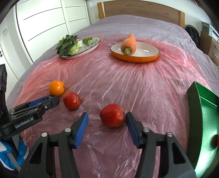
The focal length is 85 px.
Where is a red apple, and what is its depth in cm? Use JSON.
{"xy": [112, 115], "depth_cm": 10.2}
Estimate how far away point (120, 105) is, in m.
0.130
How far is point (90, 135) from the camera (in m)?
0.108
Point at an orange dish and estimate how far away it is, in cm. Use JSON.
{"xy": [135, 58], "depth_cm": 19.9}
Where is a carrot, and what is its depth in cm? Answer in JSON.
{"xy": [128, 44], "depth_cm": 20.9}
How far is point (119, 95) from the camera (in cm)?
14.3
